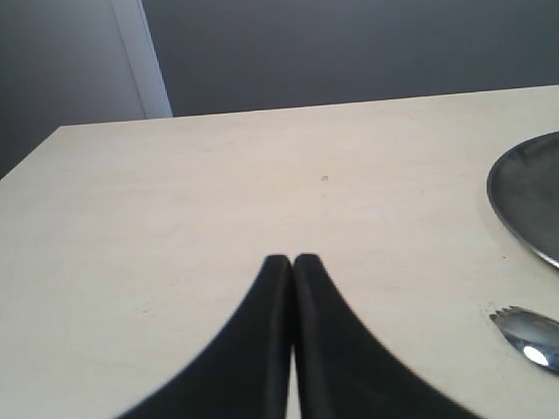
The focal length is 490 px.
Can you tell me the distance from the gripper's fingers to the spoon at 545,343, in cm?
I estimate 27.0 centimeters.
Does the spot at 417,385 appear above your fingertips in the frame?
No.
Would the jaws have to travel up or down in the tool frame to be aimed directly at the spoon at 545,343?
It's down in the gripper's frame.
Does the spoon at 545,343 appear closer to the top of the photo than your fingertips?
No.
